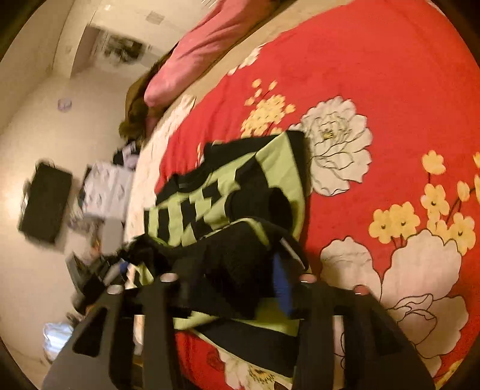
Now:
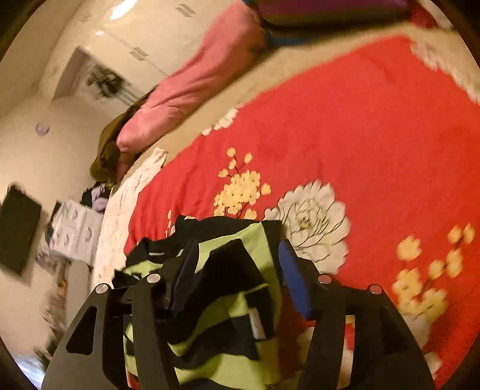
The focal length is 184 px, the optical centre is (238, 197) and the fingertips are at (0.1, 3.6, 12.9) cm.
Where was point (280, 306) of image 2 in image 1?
[302, 213]
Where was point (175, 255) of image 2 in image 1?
[203, 181]
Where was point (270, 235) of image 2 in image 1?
[293, 144]
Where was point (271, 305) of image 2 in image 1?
[292, 212]
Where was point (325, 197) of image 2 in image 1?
[346, 111]
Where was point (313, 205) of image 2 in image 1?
[335, 117]
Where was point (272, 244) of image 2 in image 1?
[296, 152]
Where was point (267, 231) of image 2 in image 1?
[291, 139]
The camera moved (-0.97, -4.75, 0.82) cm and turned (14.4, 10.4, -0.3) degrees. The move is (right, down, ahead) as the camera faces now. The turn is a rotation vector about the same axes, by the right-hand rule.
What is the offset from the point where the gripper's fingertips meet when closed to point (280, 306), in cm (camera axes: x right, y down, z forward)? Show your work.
Match in image 1: (302, 213)
Lens distortion: too large to triangulate
Estimated depth ≈ 15.2 cm
Right of the camera ≈ 4.0 cm
Down from the camera ≈ 10.5 cm
Offset = (right, down, depth) − fingertips = (4.0, 10.5, 15.2) − (0.1, 3.6, 12.9) = (3.9, 6.9, 2.3) cm
Is that point where the fingertips would close? no
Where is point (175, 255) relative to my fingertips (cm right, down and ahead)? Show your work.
Match in image 1: (203, 181)
Lens distortion: too large to triangulate
Estimated depth ≈ 28.2 cm
Right of the camera ≈ -10.4 cm
Down from the camera ≈ 9.7 cm
Offset = (right, down, depth) − fingertips = (-10.4, 9.7, 28.2) − (0.1, 3.6, 12.9) = (-10.5, 6.1, 15.3) cm
Is that point where the fingertips would close? no
